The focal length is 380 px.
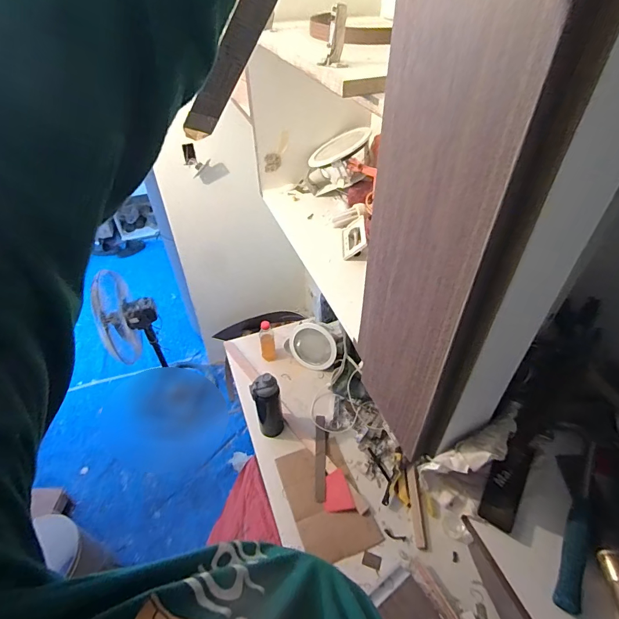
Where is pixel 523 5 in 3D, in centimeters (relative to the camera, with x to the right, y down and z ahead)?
(12.8, -18.2, 22.9)

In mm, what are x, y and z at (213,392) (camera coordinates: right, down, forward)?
(-622, 543, 2491)

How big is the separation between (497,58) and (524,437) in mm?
486

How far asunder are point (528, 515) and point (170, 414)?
7.566 feet

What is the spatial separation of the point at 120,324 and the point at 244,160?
1.003 metres

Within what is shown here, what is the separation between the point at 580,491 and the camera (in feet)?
1.640

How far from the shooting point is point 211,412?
2.401m

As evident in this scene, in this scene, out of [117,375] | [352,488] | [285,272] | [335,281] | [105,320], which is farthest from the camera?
[117,375]

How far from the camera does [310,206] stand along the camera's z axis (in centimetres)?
109.7

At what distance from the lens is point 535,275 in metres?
0.363

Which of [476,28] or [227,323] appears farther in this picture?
[227,323]

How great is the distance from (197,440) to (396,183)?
2201 mm

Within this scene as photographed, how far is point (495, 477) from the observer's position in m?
0.525

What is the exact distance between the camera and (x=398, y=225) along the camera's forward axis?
0.425m

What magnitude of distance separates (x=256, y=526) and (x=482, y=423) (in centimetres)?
170.7

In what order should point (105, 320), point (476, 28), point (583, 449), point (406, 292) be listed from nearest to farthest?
point (476, 28) < point (406, 292) < point (583, 449) < point (105, 320)

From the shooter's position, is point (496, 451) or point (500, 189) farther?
point (496, 451)

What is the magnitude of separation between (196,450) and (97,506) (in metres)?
0.546

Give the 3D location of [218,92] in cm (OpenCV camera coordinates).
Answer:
(-6.9, -16.4, 28.8)

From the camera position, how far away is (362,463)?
3.880 feet

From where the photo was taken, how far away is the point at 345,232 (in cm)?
97.6

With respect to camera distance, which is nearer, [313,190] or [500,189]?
[500,189]

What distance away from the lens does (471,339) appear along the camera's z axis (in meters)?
0.391
